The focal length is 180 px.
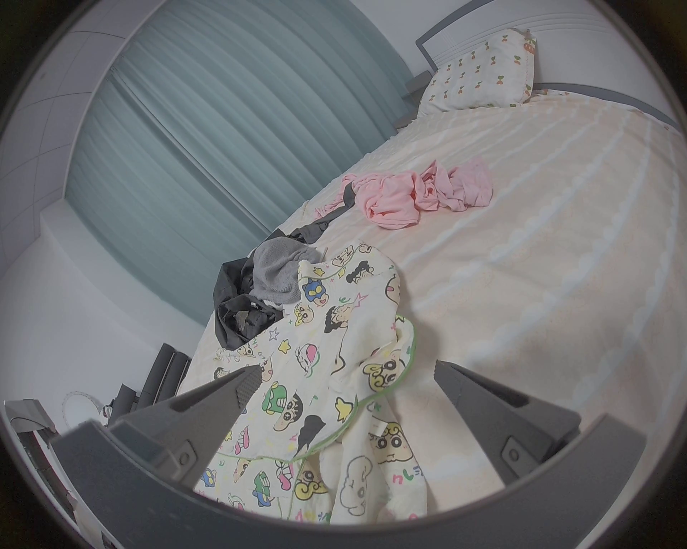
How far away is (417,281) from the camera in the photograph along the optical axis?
0.707ft

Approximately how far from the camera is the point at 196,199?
121.2 centimetres

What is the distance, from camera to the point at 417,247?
9.98 inches

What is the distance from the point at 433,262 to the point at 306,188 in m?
1.356

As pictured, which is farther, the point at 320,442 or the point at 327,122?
the point at 327,122

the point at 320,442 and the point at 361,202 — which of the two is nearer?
the point at 320,442

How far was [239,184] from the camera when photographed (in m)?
1.227

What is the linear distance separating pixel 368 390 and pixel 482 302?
0.131 m

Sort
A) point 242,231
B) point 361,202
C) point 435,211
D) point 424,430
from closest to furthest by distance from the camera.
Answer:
point 424,430
point 435,211
point 361,202
point 242,231

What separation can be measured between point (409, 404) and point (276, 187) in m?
1.513

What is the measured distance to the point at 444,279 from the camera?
0.630 feet

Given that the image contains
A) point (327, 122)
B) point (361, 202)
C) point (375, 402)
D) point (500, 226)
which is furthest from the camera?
point (327, 122)

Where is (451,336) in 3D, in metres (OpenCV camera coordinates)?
(0.100, 0.057, 0.151)

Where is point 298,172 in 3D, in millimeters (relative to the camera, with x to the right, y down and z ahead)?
(-335, -768, 1262)

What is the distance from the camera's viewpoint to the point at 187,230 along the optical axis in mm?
1339

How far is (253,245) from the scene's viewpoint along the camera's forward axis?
60.47 inches

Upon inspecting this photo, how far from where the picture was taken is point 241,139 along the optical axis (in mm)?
1048

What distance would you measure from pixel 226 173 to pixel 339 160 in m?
0.870

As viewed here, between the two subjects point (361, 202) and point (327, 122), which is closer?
point (361, 202)

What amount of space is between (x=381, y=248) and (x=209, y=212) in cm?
161.3

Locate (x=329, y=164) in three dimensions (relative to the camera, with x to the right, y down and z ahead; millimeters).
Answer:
(-104, -823, 1263)

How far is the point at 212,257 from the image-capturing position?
5.042ft

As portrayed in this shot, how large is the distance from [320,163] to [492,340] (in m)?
1.460
